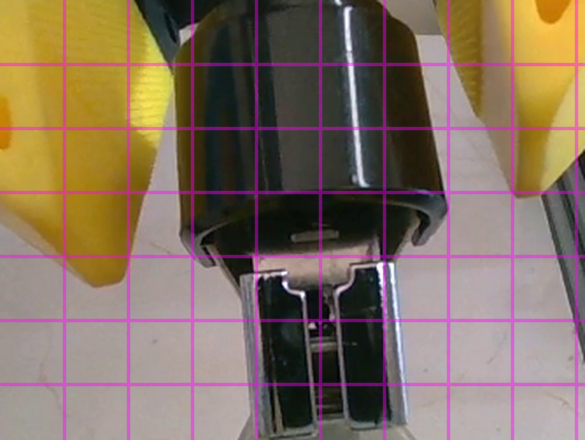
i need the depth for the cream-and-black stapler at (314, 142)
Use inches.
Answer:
~3.2 in
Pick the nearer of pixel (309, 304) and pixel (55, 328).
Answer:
pixel (309, 304)
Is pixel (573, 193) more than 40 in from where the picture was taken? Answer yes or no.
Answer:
no
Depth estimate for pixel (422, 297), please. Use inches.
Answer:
~14.4 in
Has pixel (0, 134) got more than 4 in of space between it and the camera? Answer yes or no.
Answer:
no
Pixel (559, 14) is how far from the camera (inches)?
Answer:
~2.6 in
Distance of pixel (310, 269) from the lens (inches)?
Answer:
~3.4 in
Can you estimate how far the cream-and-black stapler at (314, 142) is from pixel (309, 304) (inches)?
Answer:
~0.8 in
